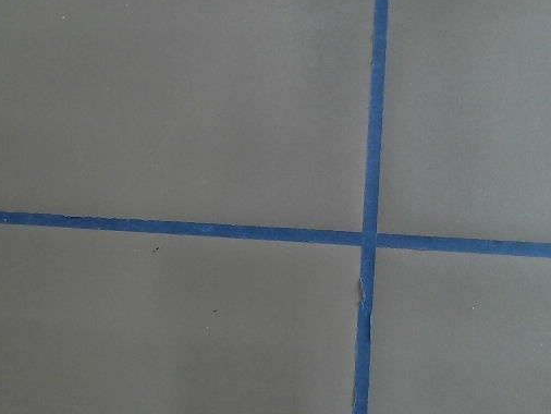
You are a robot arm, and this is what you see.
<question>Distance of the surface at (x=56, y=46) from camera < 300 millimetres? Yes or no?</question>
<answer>No</answer>
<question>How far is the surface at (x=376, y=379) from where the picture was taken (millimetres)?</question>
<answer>358 millimetres</answer>
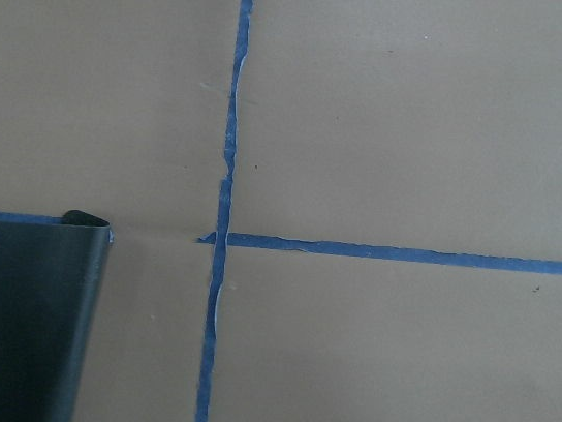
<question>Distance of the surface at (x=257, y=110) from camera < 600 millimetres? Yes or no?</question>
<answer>Yes</answer>
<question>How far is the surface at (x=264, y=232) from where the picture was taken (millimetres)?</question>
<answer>369 millimetres</answer>
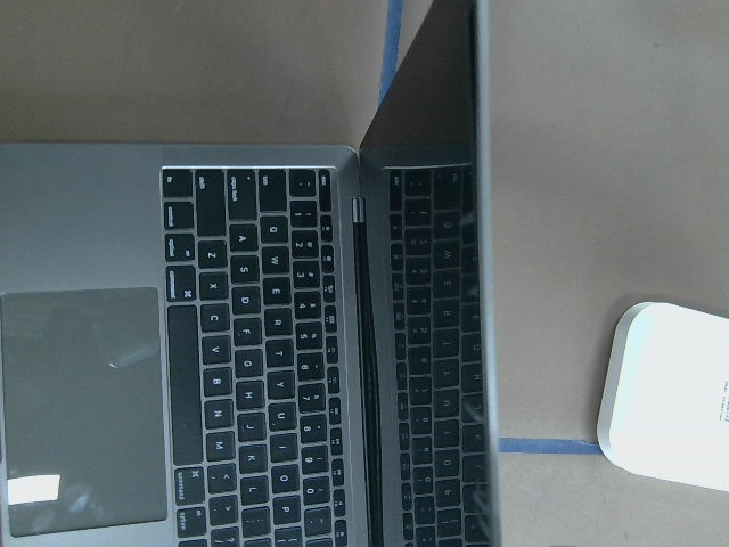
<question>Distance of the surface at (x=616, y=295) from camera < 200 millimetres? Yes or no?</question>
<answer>No</answer>
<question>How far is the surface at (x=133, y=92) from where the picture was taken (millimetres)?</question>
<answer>322 millimetres</answer>
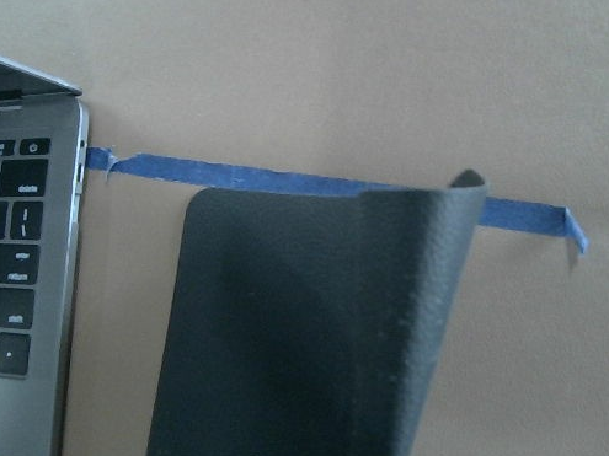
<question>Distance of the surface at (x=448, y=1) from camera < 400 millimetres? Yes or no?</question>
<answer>Yes</answer>
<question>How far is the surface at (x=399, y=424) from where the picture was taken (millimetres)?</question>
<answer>157 millimetres</answer>
